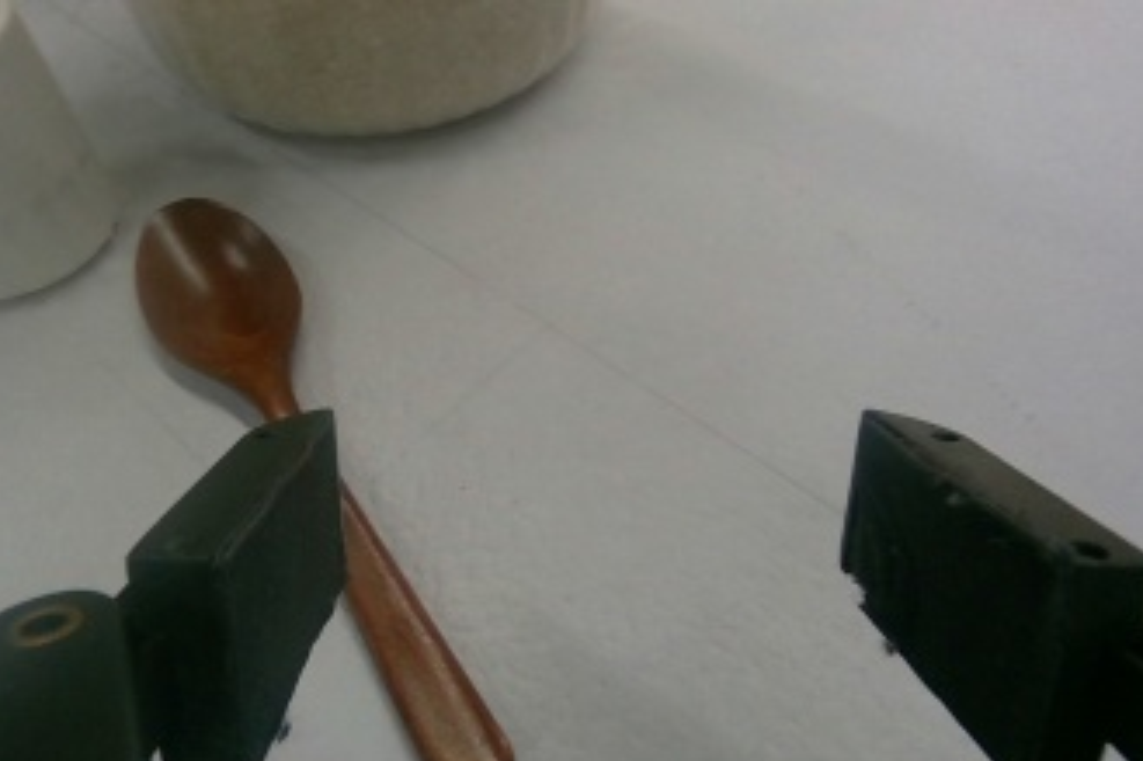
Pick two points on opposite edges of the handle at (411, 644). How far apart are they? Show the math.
Actual span ≈ 1.4 cm
Edges: (378, 666), (436, 629)
Span in the image = sqrt((436 - 378)^2 + (666 - 629)^2) = 69 px
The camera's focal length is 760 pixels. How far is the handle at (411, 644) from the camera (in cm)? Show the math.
Depth = focal length * actual span / span in the image = 760 * 1.4 / 69 = 15.4 cm
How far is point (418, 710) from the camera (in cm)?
15.1
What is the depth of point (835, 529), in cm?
17.7
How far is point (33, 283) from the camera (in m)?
0.220
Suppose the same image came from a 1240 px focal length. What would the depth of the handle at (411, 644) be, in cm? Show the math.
Depth = focal length * actual span / span in the image = 1240 * 1.4 / 69 = 25.2 cm
